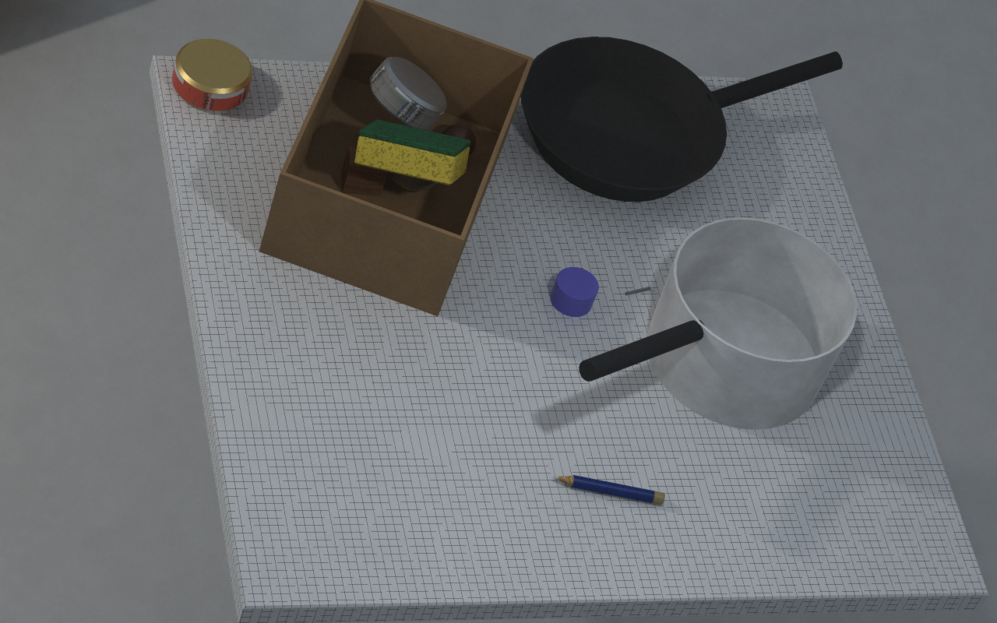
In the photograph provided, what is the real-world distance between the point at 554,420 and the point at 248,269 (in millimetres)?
357

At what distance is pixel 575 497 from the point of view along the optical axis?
302.4cm

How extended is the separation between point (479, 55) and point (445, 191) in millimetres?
155

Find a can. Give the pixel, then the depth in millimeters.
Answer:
(407,93), 3194 millimeters

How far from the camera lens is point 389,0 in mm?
4429

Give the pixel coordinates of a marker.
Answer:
(613, 489)

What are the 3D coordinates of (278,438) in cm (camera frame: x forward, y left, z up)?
(298.2, 21.9, -12.7)

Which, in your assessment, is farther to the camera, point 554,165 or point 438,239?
point 554,165

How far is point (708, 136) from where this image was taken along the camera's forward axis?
133.45 inches

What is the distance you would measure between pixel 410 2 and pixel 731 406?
1481 millimetres

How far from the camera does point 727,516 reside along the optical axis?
3.056 metres

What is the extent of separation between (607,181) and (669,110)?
152mm

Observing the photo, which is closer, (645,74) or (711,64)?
(645,74)

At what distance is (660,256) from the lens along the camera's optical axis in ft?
10.762

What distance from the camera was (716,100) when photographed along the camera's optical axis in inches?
133.95

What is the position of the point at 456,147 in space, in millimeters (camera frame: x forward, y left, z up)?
(3138, 44, 172)

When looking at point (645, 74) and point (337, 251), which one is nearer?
point (337, 251)

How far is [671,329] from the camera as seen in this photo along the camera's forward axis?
3044 mm

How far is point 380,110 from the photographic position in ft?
10.901
